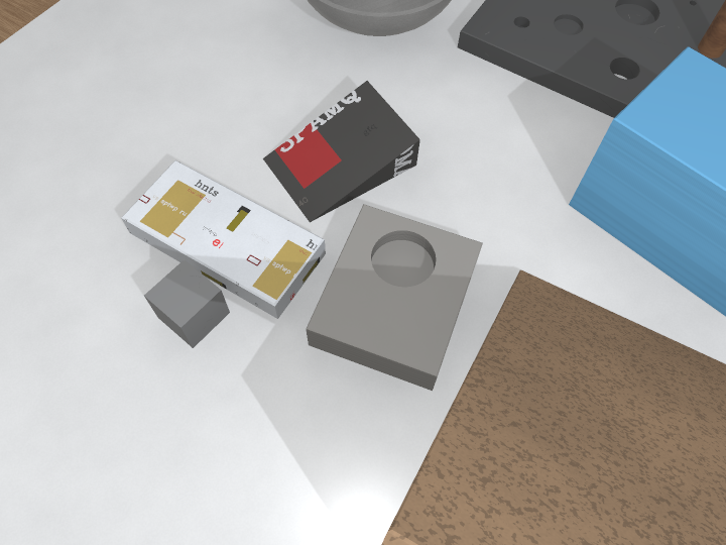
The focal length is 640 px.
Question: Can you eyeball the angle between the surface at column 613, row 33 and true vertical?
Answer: 90 deg.

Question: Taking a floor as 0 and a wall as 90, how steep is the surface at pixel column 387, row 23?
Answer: 75 deg.

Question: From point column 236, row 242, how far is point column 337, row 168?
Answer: 2.6 inches.

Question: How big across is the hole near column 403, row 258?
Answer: 1.1 inches.

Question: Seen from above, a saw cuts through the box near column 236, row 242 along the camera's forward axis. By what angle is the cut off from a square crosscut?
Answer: 31 deg.

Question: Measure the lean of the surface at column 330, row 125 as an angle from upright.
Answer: 73 deg.

